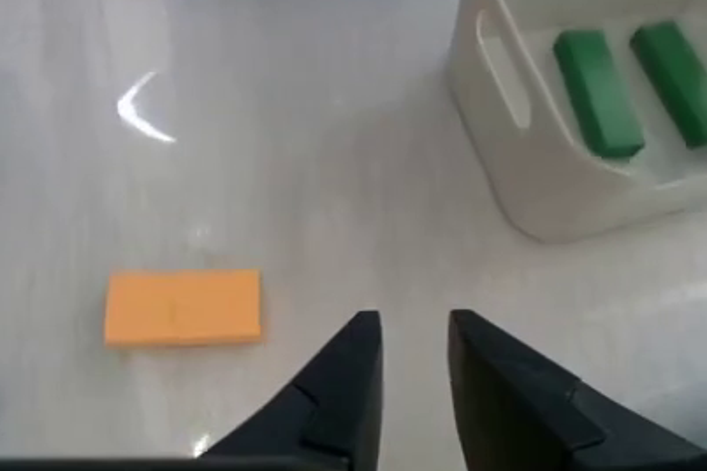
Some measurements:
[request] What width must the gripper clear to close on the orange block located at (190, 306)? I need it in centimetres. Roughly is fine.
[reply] 3cm.
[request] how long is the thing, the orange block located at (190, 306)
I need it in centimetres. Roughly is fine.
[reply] 6cm.
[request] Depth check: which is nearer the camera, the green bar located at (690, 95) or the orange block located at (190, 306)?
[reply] The orange block.
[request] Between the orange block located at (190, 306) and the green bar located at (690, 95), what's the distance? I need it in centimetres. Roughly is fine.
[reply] 27cm.
